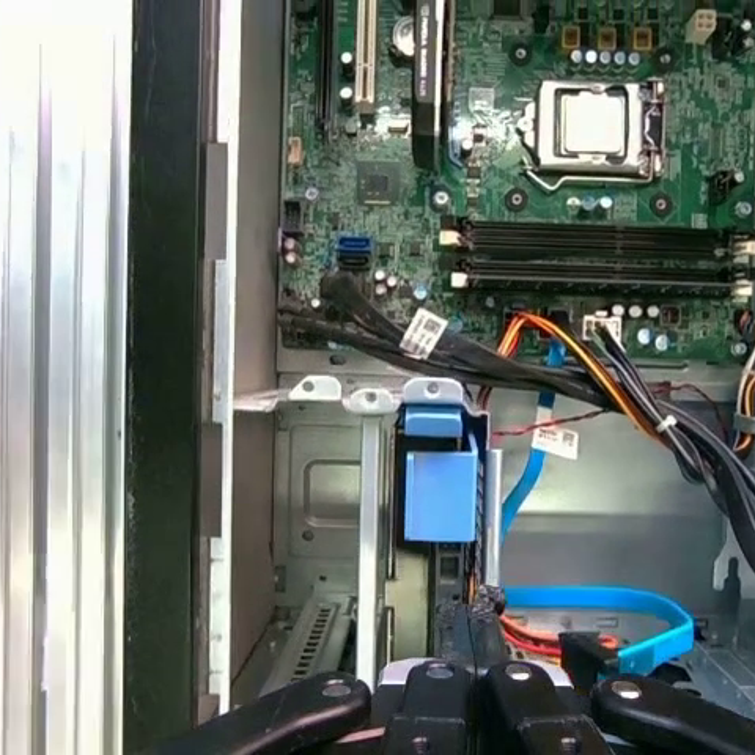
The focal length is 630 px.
Query: Does the processor socket at pixel (595, 132) come in wider than 0.07 m? (yes/no)
Result: No.
Query: i want the motherboard at pixel (497, 158) where the processor socket at pixel (595, 132) is. how far left/right, up/down and forward/back in camera terms? (in m)
Result: Right 0.049 m, up 0.012 m, back 0.004 m.
